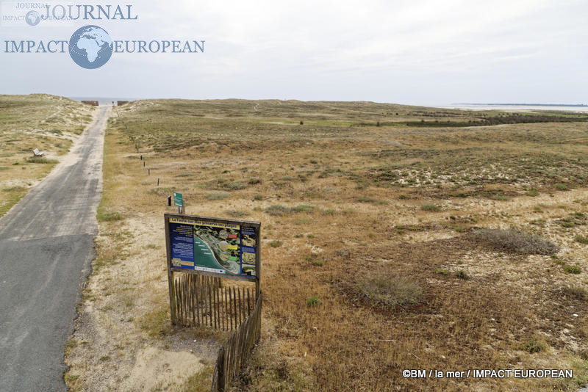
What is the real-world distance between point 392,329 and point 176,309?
6188 mm

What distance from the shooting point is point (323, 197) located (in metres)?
22.1

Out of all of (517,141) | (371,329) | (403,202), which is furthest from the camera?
(517,141)

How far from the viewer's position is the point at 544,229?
1584cm

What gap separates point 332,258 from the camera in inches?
504

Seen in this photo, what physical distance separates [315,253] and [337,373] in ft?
21.8

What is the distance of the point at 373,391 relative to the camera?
645cm

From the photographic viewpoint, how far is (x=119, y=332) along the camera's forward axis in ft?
27.1

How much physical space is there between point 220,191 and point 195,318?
50.0 feet

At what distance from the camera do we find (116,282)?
34.8 feet

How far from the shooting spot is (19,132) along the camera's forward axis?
46.6 m

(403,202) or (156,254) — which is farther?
(403,202)

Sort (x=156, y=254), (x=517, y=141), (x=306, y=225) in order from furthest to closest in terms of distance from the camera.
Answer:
(x=517, y=141) → (x=306, y=225) → (x=156, y=254)

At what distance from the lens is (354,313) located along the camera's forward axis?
912cm

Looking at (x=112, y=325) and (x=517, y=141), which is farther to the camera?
(x=517, y=141)

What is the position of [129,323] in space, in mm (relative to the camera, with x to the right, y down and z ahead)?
(-4682, 3635, 8609)

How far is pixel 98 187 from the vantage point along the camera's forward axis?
2338 cm

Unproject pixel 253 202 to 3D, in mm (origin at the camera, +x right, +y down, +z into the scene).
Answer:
(-2756, 430, 20781)

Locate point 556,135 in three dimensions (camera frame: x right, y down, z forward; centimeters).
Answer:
(4711, -1087, 5416)

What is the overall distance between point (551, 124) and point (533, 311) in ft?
278

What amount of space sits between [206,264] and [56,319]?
16.0 ft

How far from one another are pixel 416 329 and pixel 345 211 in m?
10.9

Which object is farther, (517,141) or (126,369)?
(517,141)
